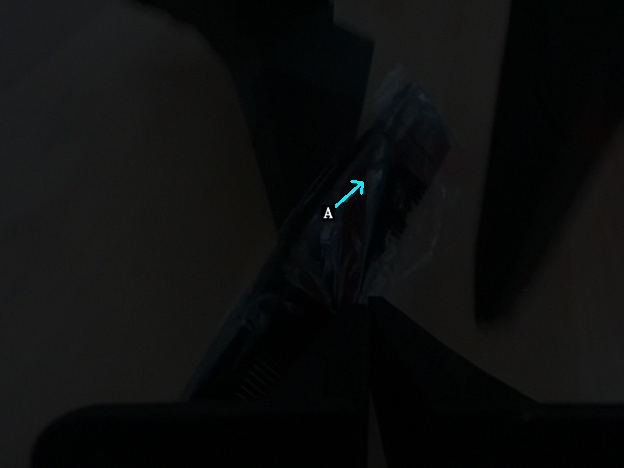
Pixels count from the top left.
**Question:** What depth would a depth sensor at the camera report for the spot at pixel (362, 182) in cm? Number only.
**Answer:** 10.7

